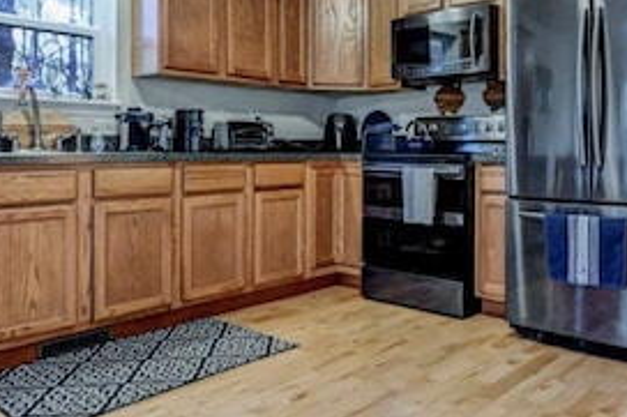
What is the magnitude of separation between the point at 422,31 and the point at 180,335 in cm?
243

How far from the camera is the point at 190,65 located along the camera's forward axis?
3.97 meters

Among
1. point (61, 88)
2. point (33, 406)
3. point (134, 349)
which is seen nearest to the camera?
point (33, 406)

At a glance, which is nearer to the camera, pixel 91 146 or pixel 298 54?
pixel 91 146

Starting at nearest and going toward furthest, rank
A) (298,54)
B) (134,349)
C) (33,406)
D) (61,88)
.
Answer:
(33,406) → (134,349) → (61,88) → (298,54)

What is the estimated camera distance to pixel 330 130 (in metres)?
5.09

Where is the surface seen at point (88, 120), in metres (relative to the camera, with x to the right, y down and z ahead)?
(-1.32, -0.55, 3.90)

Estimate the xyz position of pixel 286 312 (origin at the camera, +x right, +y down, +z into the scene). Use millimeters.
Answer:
(-131, 595, 3856)

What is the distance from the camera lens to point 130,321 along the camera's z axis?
3468 mm

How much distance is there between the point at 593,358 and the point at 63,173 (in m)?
2.64

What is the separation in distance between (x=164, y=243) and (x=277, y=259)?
2.62 feet

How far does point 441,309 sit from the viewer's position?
3.67m

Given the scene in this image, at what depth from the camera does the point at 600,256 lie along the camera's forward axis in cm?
277

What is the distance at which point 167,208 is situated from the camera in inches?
139

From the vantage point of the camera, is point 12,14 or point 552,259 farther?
point 12,14

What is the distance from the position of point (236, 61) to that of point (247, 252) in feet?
4.28

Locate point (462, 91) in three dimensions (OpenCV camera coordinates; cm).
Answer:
(109, -86, 436)

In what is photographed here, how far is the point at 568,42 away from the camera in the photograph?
2.84 m

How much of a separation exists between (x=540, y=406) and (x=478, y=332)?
943 millimetres

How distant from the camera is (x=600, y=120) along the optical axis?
2.75 metres

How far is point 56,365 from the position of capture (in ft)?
10.0

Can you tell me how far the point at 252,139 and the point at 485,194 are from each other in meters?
1.67

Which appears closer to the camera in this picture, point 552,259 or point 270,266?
point 552,259
